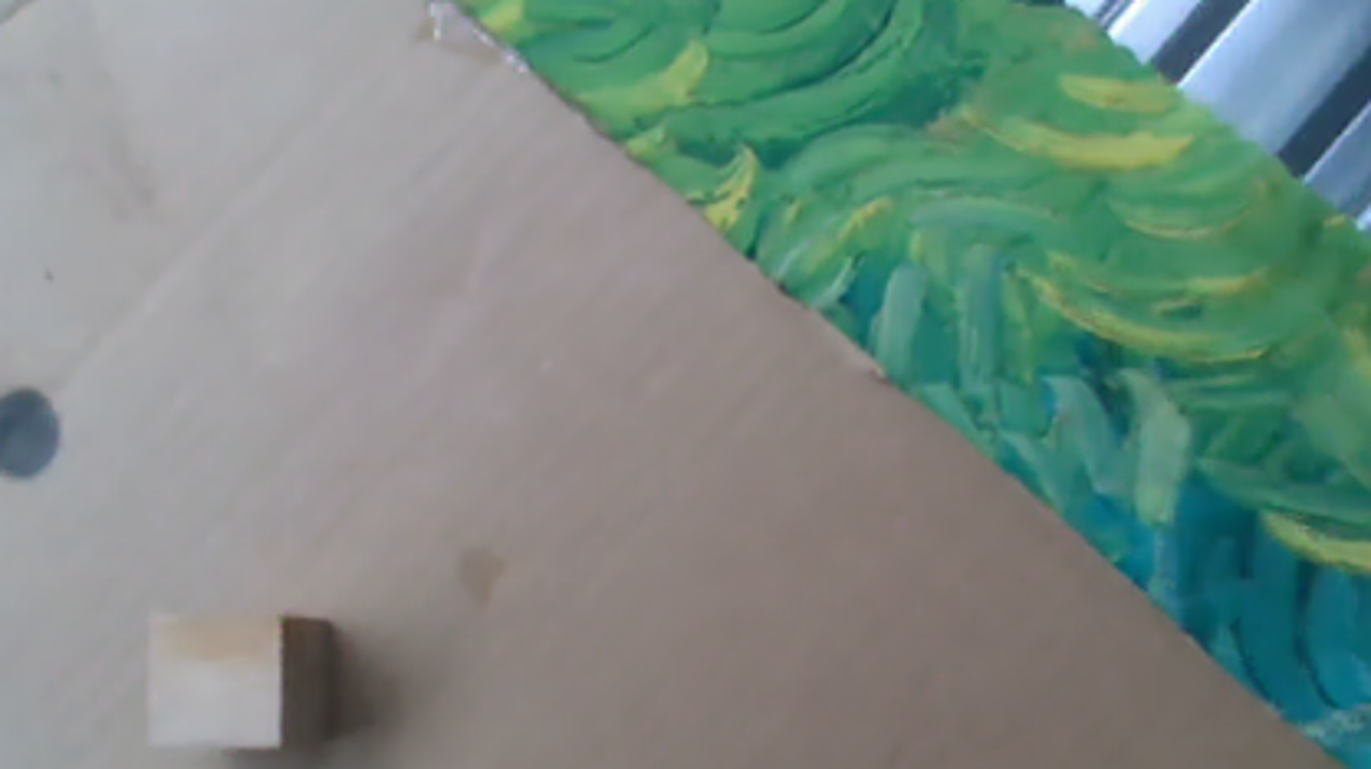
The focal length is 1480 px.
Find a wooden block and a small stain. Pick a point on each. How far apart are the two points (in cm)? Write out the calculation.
Wooden block: pixel (238, 668), depth ≈ 33.8 cm
Small stain: pixel (21, 422), depth ≈ 37.7 cm
Gap across the image ≈ 9.1 cm
Depth gap = 37.7 − 33.8 = 3.9 cm
Total distance = √(gap across the image² + depth gap²) = √(9.1² + 3.9²) = 9.9 cm
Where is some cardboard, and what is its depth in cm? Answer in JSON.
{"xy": [757, 678], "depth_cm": 36.2}
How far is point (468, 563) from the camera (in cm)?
36.8
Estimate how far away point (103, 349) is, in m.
0.378
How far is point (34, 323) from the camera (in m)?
0.379
